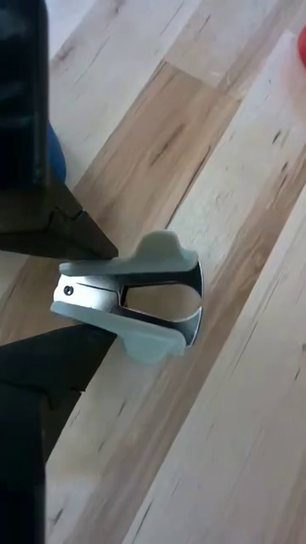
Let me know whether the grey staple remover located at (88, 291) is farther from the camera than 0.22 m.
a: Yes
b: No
b
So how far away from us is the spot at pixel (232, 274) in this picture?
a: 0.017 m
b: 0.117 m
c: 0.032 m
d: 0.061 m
b
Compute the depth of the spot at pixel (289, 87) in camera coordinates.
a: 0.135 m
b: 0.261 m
a
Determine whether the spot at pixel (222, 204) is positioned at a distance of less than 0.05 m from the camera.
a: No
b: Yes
a
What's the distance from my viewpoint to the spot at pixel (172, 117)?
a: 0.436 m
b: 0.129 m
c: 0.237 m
b
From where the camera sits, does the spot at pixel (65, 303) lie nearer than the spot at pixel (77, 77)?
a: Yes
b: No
a
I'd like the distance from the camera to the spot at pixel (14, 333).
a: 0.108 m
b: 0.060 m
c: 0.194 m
a
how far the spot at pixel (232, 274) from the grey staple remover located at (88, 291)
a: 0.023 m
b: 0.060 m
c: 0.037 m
b
